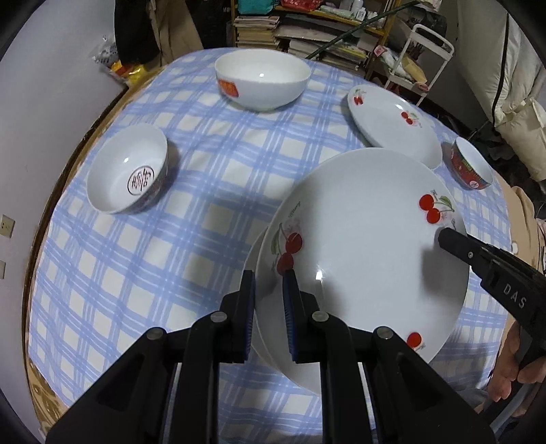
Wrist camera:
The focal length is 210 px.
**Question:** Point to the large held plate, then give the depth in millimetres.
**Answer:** (369, 246), 147 mm

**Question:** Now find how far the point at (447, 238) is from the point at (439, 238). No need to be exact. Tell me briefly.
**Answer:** Going straight from the point at (439, 238) to the point at (447, 238) covers 9 mm.

